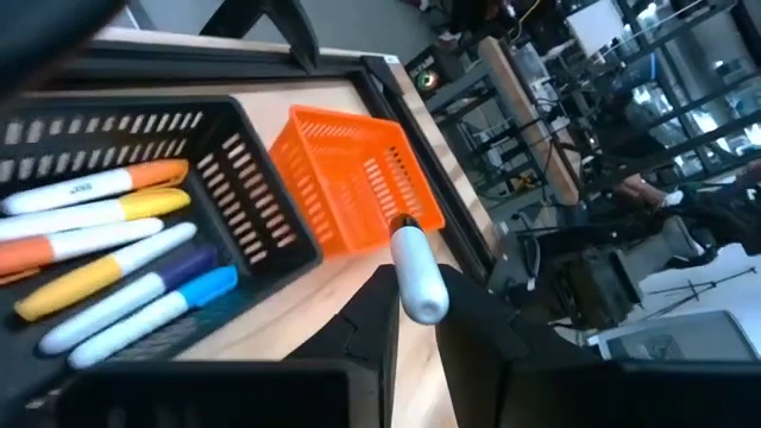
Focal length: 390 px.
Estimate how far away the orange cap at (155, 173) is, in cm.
21.9
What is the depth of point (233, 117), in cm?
22.7
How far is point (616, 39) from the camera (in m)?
2.025
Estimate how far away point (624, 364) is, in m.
0.037
